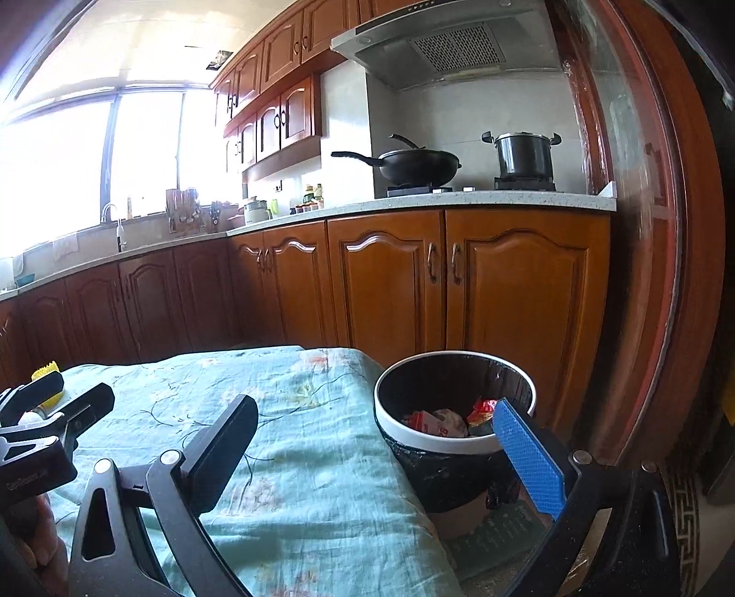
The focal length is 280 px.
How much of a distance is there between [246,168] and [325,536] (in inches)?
76.66

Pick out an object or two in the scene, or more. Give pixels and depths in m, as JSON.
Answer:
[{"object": "bin", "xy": [455, 441], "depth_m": 0.223}]

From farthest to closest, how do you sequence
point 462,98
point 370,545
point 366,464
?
point 462,98 > point 366,464 > point 370,545

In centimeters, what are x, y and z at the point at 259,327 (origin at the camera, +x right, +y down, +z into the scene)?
(-59.2, 6.2, 139.1)

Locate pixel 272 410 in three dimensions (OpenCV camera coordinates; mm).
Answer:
(-127, 119, 324)

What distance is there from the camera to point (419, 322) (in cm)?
82.3

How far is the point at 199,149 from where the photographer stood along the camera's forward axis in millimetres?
1469

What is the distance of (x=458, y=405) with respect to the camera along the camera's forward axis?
396 mm

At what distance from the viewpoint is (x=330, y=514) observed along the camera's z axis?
177 millimetres

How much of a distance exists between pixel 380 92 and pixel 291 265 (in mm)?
923

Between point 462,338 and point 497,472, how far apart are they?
1.805 ft

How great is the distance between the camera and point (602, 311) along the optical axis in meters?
0.50

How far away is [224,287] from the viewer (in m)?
1.40

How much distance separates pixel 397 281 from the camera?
0.83m

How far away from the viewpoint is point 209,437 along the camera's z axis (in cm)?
7.4

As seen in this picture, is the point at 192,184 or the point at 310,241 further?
the point at 192,184

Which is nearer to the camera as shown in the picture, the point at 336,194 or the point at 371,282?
the point at 371,282

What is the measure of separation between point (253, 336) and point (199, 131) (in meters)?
1.56
